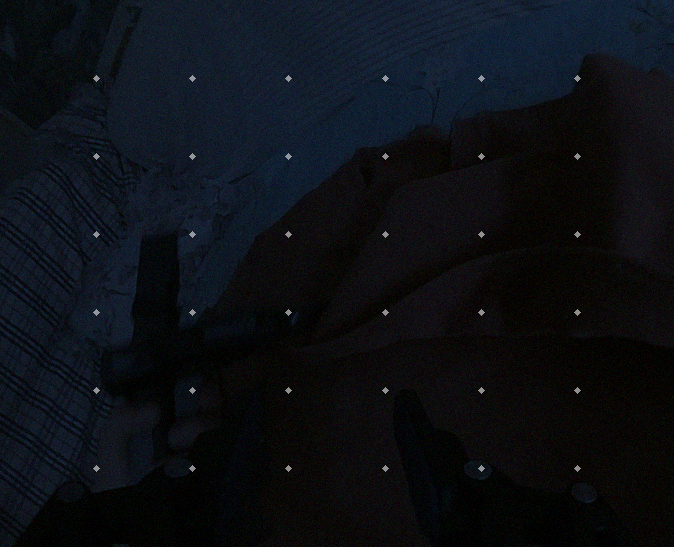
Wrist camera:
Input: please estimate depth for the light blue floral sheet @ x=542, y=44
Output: approx. 10.3 in
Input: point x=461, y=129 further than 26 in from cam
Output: no
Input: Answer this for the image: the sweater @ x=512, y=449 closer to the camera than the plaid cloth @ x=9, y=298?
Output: yes
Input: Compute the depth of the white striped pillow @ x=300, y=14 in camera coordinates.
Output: approx. 14.4 in
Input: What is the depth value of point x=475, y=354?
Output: approx. 8.0 in
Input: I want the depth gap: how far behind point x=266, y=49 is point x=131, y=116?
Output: approx. 7.1 in
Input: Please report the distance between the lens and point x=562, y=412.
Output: approx. 5.7 in
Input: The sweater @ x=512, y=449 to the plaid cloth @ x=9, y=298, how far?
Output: approx. 30.5 in
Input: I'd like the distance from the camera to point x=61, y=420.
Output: approx. 19.6 in
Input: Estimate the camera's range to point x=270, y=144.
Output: approx. 22.8 in
